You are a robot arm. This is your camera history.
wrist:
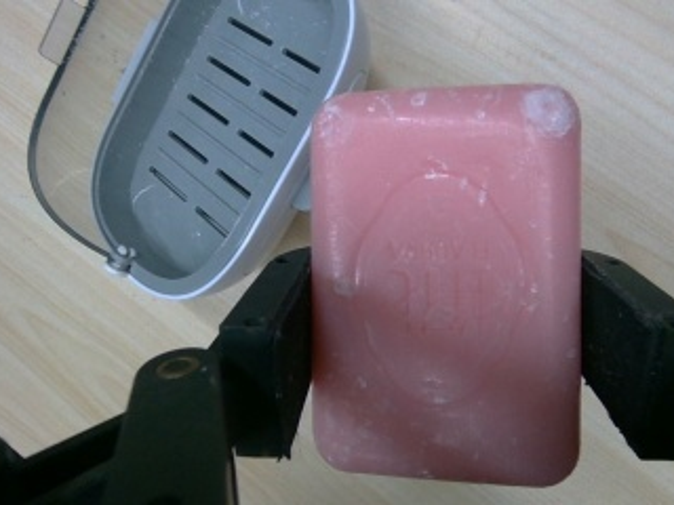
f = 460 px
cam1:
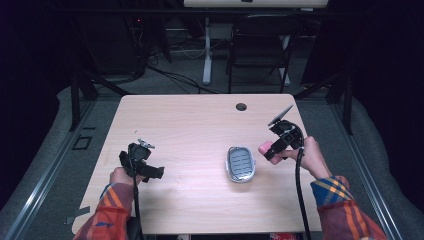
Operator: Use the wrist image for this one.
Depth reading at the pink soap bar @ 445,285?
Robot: 8.2 cm
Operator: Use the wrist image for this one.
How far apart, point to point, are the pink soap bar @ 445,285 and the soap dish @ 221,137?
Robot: 12.4 cm
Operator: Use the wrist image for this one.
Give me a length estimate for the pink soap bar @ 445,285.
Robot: 7.1 cm
